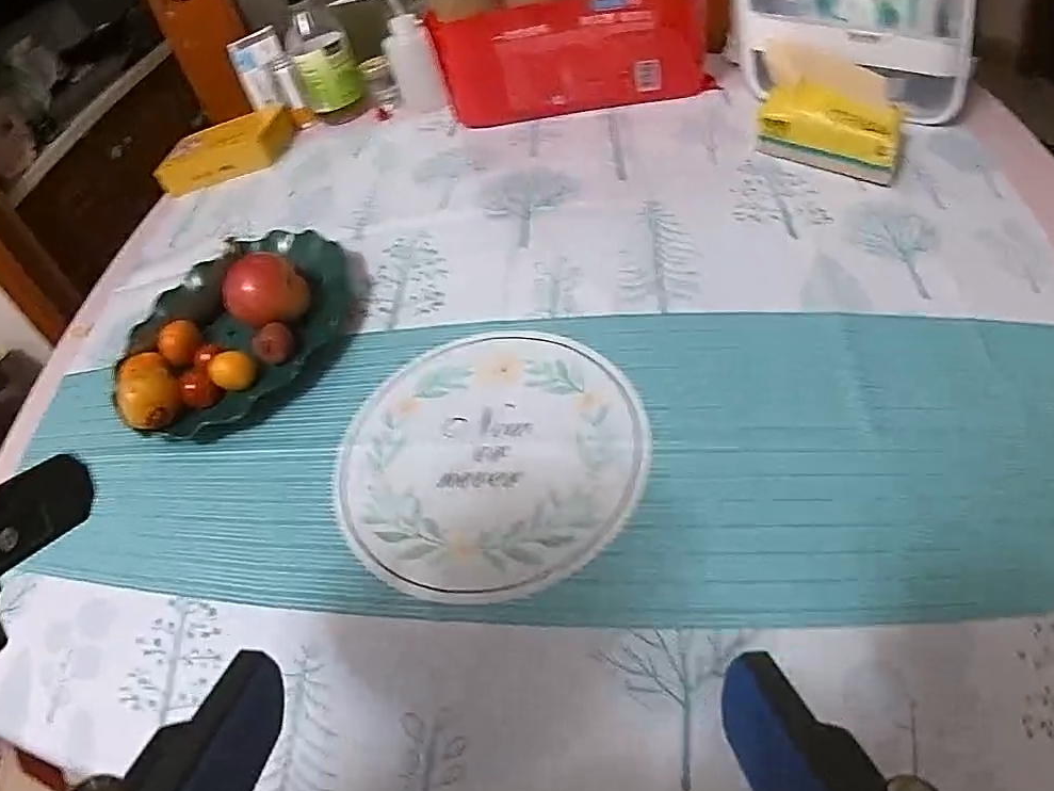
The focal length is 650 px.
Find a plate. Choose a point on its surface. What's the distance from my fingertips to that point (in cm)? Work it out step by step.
Where the fingertips would meet: at (508, 661), depth ≈ 12.9 cm
Plate: at (502, 456), depth ≈ 40.4 cm
Ahead = object depth − fingertip depth = 40.4 − 12.9 = 27.5 cm
Right of the fingertips ≈ -0.2 cm
Down from the fingertips ≈ -5.2 cm
Total distance = √(ahead² + right² + down²) = √(27.5² + (-0.2)² + (-5.2)²) = 28.0 cm
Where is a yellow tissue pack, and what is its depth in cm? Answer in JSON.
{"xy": [828, 115], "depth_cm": 46.0}
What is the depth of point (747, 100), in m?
0.590
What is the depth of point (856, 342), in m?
0.393
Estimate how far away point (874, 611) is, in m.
0.300
